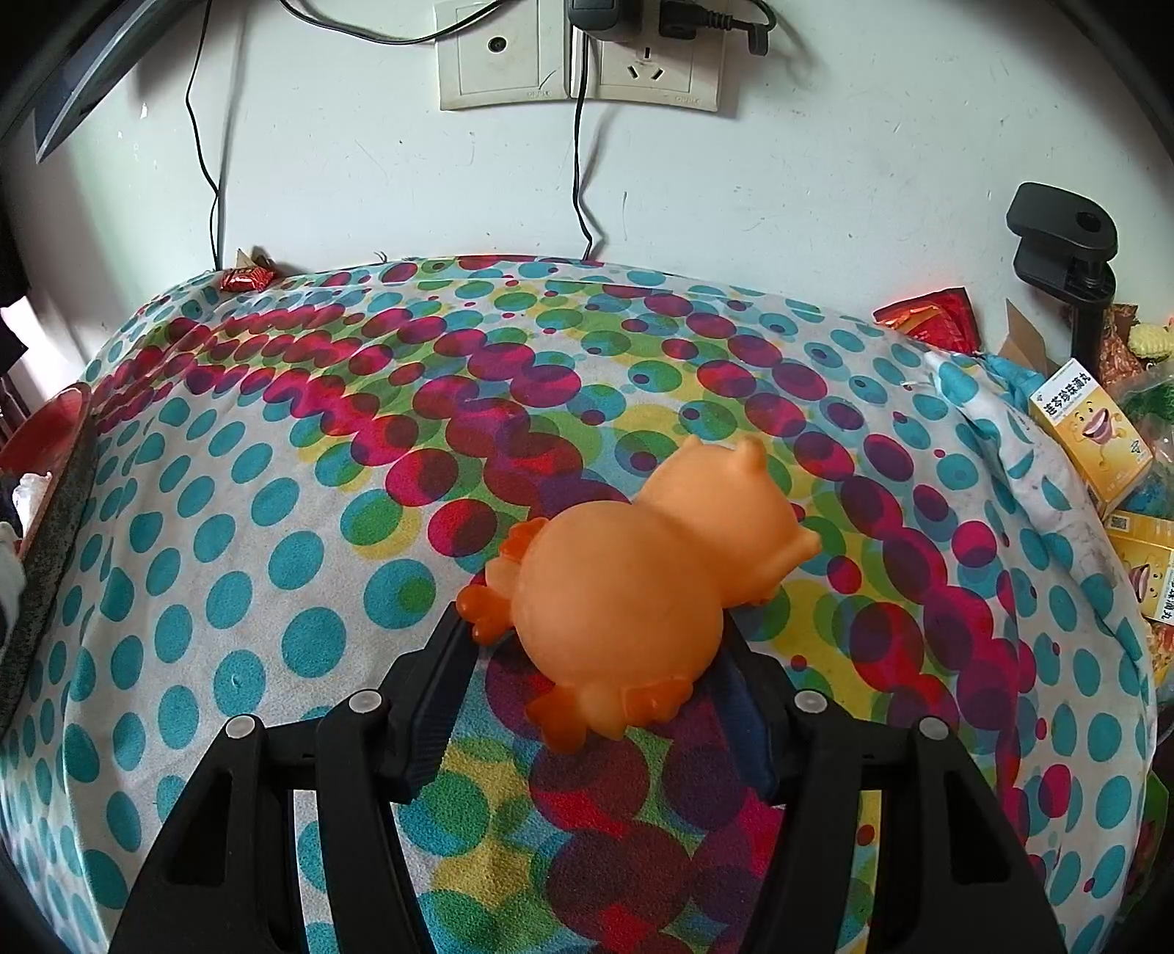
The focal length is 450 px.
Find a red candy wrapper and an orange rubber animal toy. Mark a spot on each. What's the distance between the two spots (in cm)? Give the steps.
Red candy wrapper: at (939, 319), depth ≈ 22.1 cm
Orange rubber animal toy: at (613, 594), depth ≈ 8.6 cm
Gap across the image ≈ 27.7 cm
Depth gap = 22.1 - 8.6 = 13.5 cm
Straight-line distance = sqrt(gap across the image^2 + depth gap^2) = sqrt(27.7^2 + 13.5^2) = 30.8 cm
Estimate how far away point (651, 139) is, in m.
0.204
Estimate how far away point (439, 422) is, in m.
0.180
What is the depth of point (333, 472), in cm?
16.3
